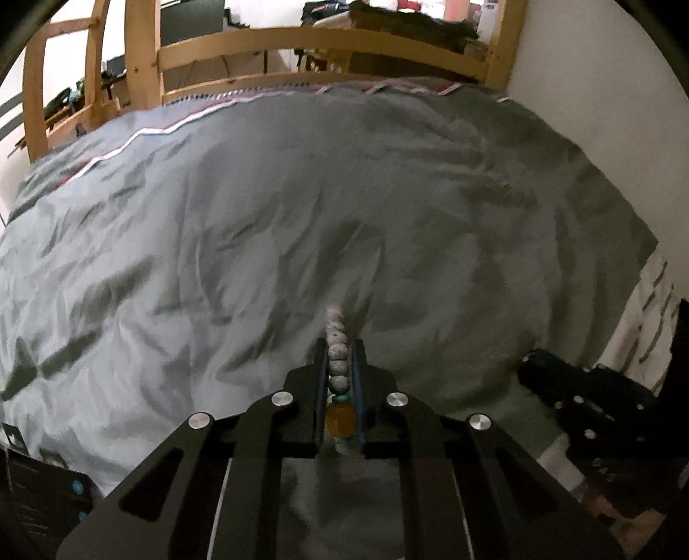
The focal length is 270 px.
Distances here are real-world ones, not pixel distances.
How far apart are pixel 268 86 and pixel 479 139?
0.529m

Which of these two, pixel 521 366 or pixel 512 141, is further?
pixel 512 141

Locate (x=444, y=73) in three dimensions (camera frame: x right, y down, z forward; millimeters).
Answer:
(338, -706, 615)

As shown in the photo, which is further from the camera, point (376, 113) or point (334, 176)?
point (376, 113)

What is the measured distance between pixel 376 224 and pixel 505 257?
126 mm

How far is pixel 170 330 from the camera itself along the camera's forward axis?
0.440 ft

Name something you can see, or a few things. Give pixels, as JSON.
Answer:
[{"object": "light wooden bed rail", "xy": [323, 44]}, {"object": "grey-white beaded bracelet", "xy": [336, 357]}]

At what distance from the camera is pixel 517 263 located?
208 millimetres

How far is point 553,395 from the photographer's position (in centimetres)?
11.4

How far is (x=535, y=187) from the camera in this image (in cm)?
29.9

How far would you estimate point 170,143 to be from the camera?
0.251 meters

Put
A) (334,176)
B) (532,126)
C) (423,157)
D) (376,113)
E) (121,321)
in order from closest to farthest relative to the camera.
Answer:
1. (121,321)
2. (334,176)
3. (423,157)
4. (376,113)
5. (532,126)

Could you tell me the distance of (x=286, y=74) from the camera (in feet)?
1.702

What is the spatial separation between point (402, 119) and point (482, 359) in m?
0.320

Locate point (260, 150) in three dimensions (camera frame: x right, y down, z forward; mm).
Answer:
(-85, -142, 241)

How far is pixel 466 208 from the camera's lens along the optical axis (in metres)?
0.237

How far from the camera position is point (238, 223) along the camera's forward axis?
18.1 centimetres

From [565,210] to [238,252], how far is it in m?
0.415
